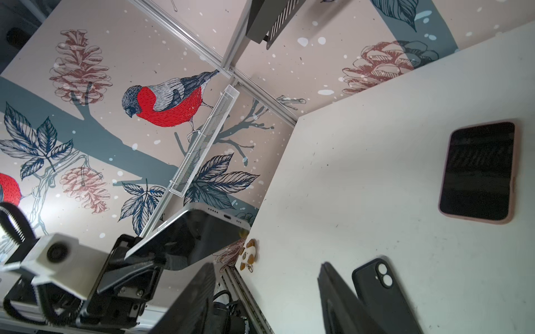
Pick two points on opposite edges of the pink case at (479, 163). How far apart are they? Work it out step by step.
Real size: about 14.8 cm
Edges: (474, 220), (483, 124)
Size in the image = sqrt((483 - 474)^2 + (220 - 124)^2) = 96 px
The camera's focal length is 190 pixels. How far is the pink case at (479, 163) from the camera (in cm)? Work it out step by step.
Distance from the camera = focal length * real size / size in the image = 190 * 14.8 / 96 = 29.3 cm
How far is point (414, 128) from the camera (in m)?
0.407
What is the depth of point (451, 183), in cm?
30.1
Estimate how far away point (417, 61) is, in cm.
47.4
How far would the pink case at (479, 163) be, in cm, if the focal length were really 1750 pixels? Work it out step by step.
Distance from the camera = focal length * real size / size in the image = 1750 * 14.8 / 96 = 269.8 cm
